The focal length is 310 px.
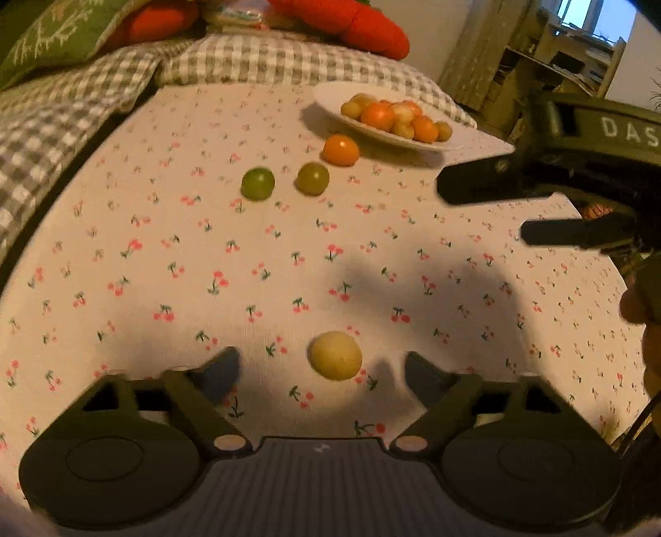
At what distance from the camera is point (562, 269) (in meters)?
0.289

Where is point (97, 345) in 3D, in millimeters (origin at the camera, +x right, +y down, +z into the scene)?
(-131, 36, 143)

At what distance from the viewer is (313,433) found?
0.467ft

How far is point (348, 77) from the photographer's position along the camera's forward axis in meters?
0.443

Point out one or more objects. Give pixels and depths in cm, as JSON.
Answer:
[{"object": "pale yellow round fruit", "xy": [336, 355], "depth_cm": 15.1}]

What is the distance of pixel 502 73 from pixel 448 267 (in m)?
2.473

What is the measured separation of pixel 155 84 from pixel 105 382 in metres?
0.513

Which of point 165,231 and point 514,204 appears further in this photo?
point 514,204

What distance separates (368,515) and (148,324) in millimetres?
163

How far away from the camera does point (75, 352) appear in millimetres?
136

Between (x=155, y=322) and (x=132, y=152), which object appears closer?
(x=155, y=322)

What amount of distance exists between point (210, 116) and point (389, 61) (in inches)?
15.83

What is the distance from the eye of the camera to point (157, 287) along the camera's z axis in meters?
0.177

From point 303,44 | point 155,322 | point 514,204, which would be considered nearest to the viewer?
point 155,322

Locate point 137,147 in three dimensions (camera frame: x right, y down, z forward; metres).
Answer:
(-0.201, -0.149, 0.271)

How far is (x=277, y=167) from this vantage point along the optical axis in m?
0.280

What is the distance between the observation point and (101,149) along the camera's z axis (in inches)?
10.25

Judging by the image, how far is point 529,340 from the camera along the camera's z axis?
0.209m
